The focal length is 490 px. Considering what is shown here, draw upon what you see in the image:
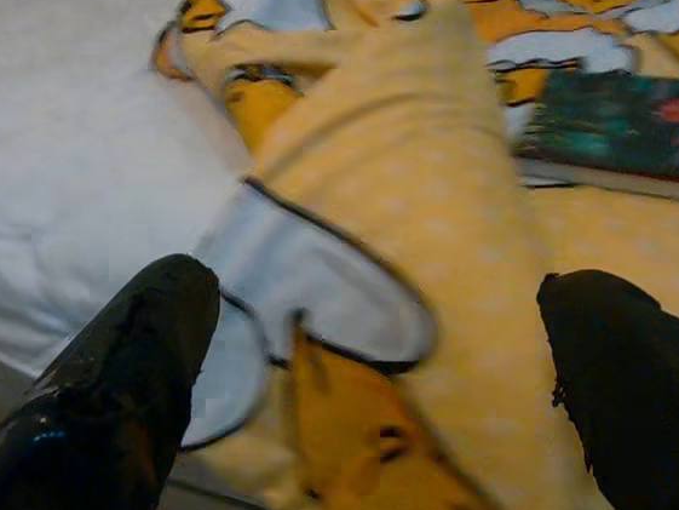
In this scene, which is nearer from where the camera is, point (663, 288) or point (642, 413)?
point (642, 413)

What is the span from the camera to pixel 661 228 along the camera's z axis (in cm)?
27.2

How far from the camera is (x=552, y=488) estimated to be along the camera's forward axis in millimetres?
193

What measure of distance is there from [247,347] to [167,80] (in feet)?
1.273

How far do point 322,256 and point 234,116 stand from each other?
0.161 meters

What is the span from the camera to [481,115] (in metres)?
0.313

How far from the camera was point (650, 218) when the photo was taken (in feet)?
0.911

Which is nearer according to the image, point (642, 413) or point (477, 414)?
point (642, 413)

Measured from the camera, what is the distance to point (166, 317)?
7.9cm

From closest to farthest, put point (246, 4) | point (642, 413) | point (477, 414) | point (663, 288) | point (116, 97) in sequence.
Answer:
point (642, 413) → point (477, 414) → point (663, 288) → point (246, 4) → point (116, 97)

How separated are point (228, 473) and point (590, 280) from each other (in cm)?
25.8

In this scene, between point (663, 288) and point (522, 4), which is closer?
point (663, 288)

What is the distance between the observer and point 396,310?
234 mm

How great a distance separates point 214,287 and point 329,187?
0.591 feet

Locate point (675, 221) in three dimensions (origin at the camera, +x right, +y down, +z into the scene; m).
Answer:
(0.190, -0.019, 0.274)

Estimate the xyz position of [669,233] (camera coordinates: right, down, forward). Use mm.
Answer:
(183, -12, 270)

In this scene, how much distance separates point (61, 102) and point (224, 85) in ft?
0.919

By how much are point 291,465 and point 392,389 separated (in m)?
0.085

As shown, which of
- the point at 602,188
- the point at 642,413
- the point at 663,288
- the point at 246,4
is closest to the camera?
the point at 642,413

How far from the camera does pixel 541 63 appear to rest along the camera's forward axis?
0.419 m

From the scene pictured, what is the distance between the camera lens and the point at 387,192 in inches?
10.35

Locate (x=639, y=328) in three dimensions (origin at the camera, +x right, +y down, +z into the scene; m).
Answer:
(0.045, 0.011, 0.073)

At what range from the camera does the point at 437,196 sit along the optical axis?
25.4 cm
